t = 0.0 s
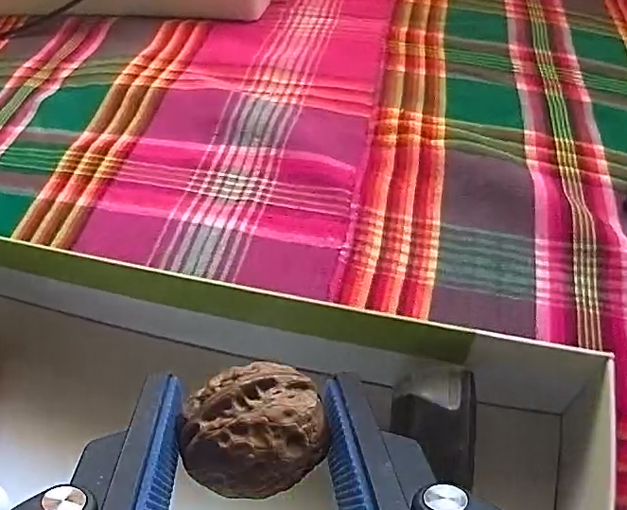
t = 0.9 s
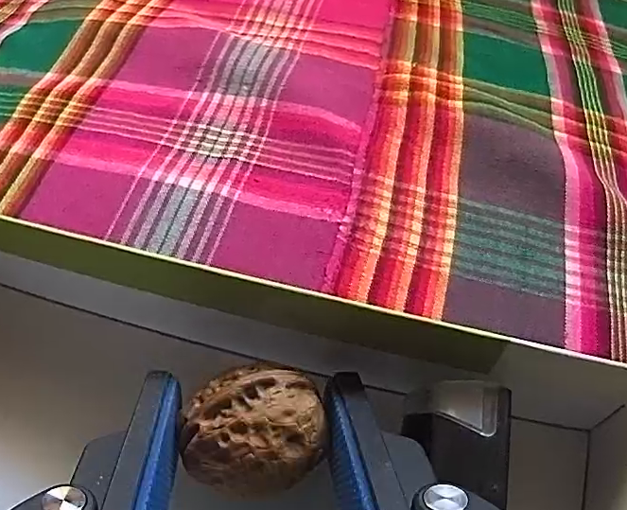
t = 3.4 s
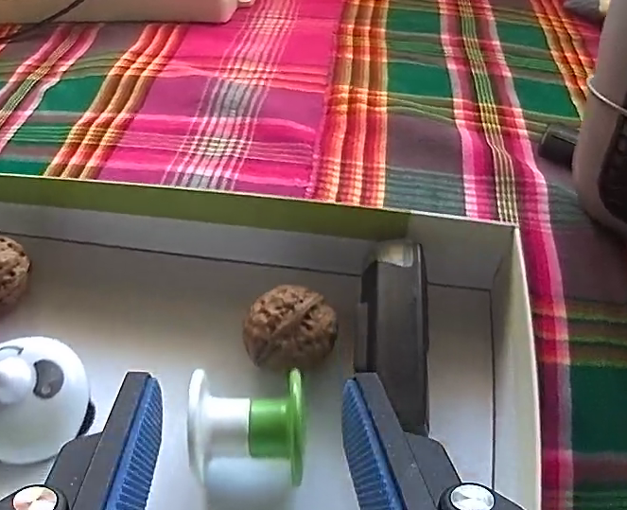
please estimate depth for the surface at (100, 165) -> 0.260 m
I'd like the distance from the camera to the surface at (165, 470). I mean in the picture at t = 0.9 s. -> 0.095 m
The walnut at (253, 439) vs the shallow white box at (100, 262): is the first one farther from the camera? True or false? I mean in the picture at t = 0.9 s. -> False
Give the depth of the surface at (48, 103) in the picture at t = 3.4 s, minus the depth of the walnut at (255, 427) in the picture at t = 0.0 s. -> 0.195 m
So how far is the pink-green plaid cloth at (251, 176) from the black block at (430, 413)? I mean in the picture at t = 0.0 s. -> 0.126 m
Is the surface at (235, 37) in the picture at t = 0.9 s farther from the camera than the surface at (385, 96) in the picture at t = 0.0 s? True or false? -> False
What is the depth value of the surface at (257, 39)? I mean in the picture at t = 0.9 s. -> 0.219 m
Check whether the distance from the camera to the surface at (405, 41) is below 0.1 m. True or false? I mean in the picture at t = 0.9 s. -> False
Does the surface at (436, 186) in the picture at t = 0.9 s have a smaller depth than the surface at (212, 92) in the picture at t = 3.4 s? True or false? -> True
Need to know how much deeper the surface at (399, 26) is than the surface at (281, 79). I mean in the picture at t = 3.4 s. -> 0.049 m
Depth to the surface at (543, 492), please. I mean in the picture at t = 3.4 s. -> 0.164 m
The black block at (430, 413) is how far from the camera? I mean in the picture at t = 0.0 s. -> 0.134 m
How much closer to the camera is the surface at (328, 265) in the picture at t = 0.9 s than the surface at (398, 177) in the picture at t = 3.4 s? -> 0.098 m
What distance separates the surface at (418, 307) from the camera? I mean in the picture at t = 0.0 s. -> 0.187 m
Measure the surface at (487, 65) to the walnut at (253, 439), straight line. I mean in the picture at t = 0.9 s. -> 0.180 m
